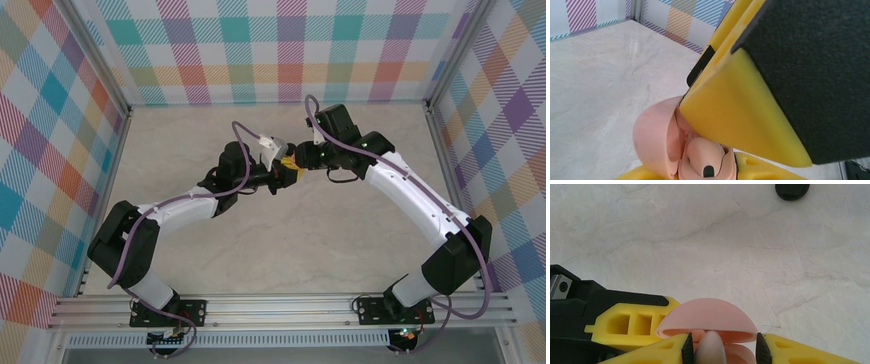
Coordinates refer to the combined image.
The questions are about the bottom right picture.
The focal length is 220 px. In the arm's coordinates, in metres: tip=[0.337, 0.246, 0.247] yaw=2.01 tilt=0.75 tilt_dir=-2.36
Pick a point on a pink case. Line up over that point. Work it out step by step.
Pink case: pixel (706, 320)
Where the gripper would land: (723, 345)
Offset right in the image: about -0.007 m
Offset up in the image: about 0.010 m
Image right, in the arm's axes = (cos(yaw), sin(yaw)) = (cos(2.01), sin(2.01)) = (-0.425, 0.905)
Image up, in the arm's axes = (-sin(yaw), cos(yaw)) = (-0.905, -0.425)
Move = offset right * image right + offset up * image up = -0.007 * (-0.425, 0.905) + 0.010 * (-0.905, -0.425) = (-0.006, -0.011) m
Target = tip + move = (0.337, 0.246) + (-0.006, -0.011) = (0.331, 0.235) m
Length of the move = sqrt((-0.006)^2 + (-0.011)^2) = 0.013 m
Lined up before moving (within 0.02 m)? 0.013 < 0.02, so yes
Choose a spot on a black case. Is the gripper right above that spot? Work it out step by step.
Black case: pixel (792, 184)
Where the gripper would land: (723, 345)
Offset right in the image: about 0.042 m
Offset up in the image: about 0.197 m
Image right, in the arm's axes = (cos(yaw), sin(yaw)) = (cos(2.01), sin(2.01)) = (-0.425, 0.905)
Image up, in the arm's axes = (-sin(yaw), cos(yaw)) = (-0.905, -0.425)
Move = offset right * image right + offset up * image up = 0.042 * (-0.425, 0.905) + 0.197 * (-0.905, -0.425) = (-0.196, -0.046) m
Target = tip + move = (0.337, 0.246) + (-0.196, -0.046) = (0.141, 0.200) m
Length of the move = sqrt((-0.196)^2 + (-0.046)^2) = 0.201 m
Lined up (within 0.02 m)? 0.201 >= 0.02, so no
